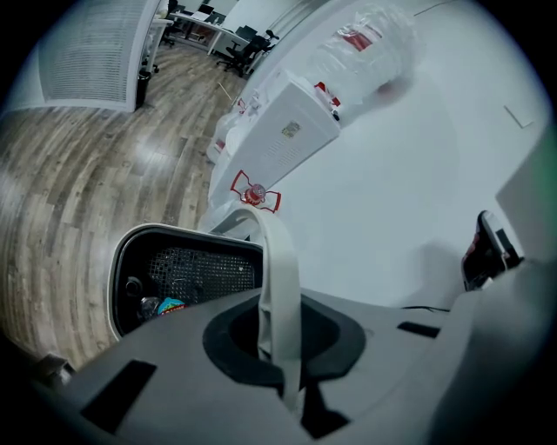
[request] Is the distance from the camera to pixel (334, 197) smaller than the distance from the camera to pixel (213, 160)?
[reply] Yep
[request] Please tell me the depth of pixel (171, 161) as seen from the camera. [mm] Number only.
[reply] 752
[request] Guess how far pixel (359, 276) is from the lens. [mm] Number only.
[reply] 338
[request] Depth to pixel (359, 243), please. [mm] Number only.
[reply] 358
[request] Assess if pixel (196, 146) is at a larger distance from the camera than pixel (330, 229).
[reply] Yep
